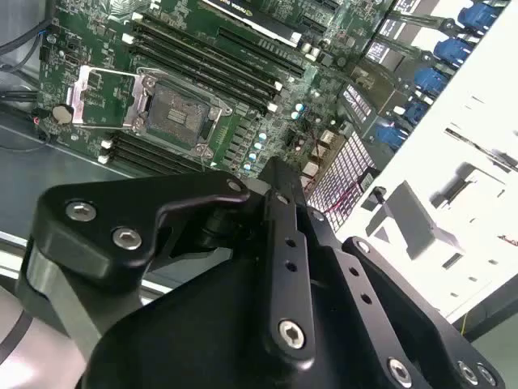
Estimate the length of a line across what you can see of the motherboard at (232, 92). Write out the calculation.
Physical span: about 31.4 cm
Edges: (40, 92), (339, 92)
Span in the image = 339 - 40 = 299 px
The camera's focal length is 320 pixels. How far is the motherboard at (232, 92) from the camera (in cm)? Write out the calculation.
Distance from the camera = focal length * physical span / span in the image = 320 * 31.4 / 299 = 33.6 cm
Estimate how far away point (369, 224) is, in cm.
39.8
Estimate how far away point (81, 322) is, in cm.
6.5
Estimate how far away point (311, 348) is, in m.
0.063
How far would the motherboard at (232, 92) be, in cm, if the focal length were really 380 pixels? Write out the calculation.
Distance from the camera = focal length * physical span / span in the image = 380 * 31.4 / 299 = 39.9 cm
